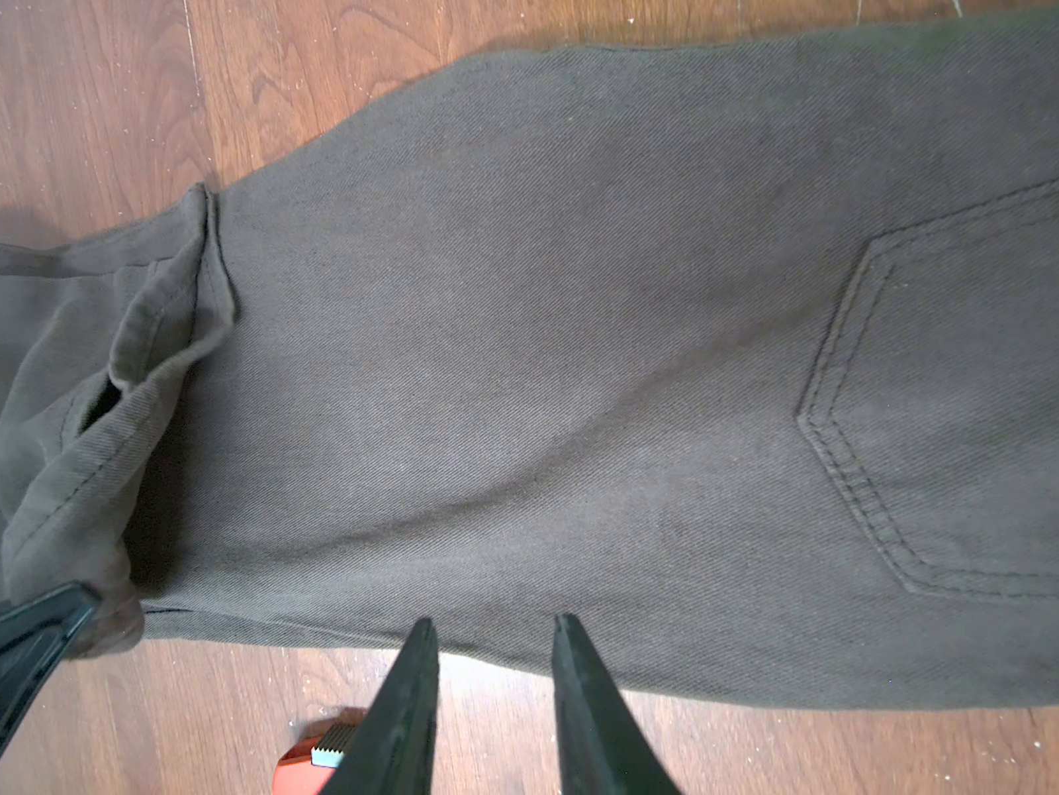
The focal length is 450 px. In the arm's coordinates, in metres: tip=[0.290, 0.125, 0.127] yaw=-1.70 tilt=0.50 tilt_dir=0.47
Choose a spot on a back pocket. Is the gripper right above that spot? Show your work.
Back pocket: pixel (978, 415)
Spot straight below the gripper: (566, 498)
Gap right in the image ≈ 0.138 m
Gap up in the image ≈ 0.038 m
Image right, in the arm's axes = (cos(yaw), sin(yaw)) = (cos(-1.70), sin(-1.70)) = (-0.129, -0.992)
Image up, in the arm's axes = (-sin(yaw), cos(yaw)) = (0.992, -0.129)
Move = gap right × image right + gap up × image up = 0.138 × (-0.129, -0.992) + 0.038 × (0.992, -0.129) = (0.020, -0.142) m
New position = tip + move = (0.290, 0.125) + (0.020, -0.142) = (0.310, -0.017) m
Distance to move = √(0.020² + (-0.142)²) = 0.143 m
Lined up (within 0.02 m)? 0.143 ≥ 0.02, so no
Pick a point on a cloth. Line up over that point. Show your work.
Cloth: pixel (682, 346)
Spot straight below the gripper: (566, 498)
Gap right in the image ≈ 0.047 m
Gap up in the image ≈ 0.062 m
Image right, in the arm's axes = (cos(yaw), sin(yaw)) = (cos(-1.70), sin(-1.70)) = (-0.129, -0.992)
Image up, in the arm's axes = (-sin(yaw), cos(yaw)) = (0.992, -0.129)
Move = gap right × image right + gap up × image up = 0.047 × (-0.129, -0.992) + 0.062 × (0.992, -0.129) = (0.055, -0.055) m
New position = tip + move = (0.290, 0.125) + (0.055, -0.055) = (0.345, 0.070) m
Distance to move = √(0.055² + (-0.055)²) = 0.078 m
Lined up already (within 0.02 m)? 0.078 ≥ 0.02, so no
